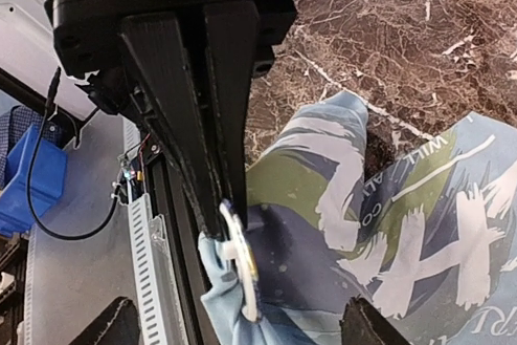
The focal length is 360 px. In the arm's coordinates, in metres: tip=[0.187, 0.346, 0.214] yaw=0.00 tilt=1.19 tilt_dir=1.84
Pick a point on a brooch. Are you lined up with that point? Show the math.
Brooch: pixel (242, 262)
Spot straight below the gripper: (302, 328)
Error right in the picture ≈ 0.000 m
Error up in the picture ≈ 0.017 m
Picture right, in the arm's axes = (cos(yaw), sin(yaw)) = (cos(0.00), sin(0.00)) = (1.000, 0.000)
Picture up, in the arm's axes = (-sin(yaw), cos(yaw)) = (0.000, 1.000)
Move = error right · picture right + error up · picture up = 0.000 · (1.000, 0.000) + 0.017 · (0.000, 1.000) = (0.000, 0.017) m
New position = tip + move = (0.187, 0.346) + (0.000, 0.017) = (0.187, 0.363) m
Length of the move = √(0.000² + 0.017²) = 0.017 m
Lined up (within 0.02 m)? 0.017 < 0.02, so yes
